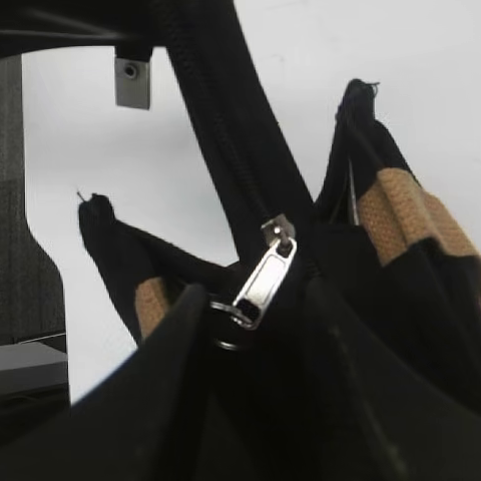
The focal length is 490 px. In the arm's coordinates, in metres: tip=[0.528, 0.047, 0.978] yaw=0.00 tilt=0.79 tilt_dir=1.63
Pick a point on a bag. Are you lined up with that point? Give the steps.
Bag: at (332, 356)
Where the gripper would land if lowered straight down: (272, 375)
Error right in the image ≈ 0.014 m
Error up in the image ≈ -0.010 m (measured in the arm's xy plane; from this camera angle, the point appears above the landing spot)
Image right, in the arm's axes = (cos(yaw), sin(yaw)) = (cos(0.00), sin(0.00)) = (1.000, 0.000)
Image up, in the arm's axes = (-sin(yaw), cos(yaw)) = (0.000, 1.000)
Move = error right × image right + error up × image up = 0.014 × (1.000, 0.000) + (-0.010) × (0.000, 1.000) = (0.014, -0.010) m
Target = tip + move = (0.528, 0.047) + (0.014, -0.010) = (0.542, 0.037) m
Length of the move = √(0.014² + (-0.010)²) = 0.017 m
Lined up (within 0.02 m)? 0.017 < 0.02, so yes
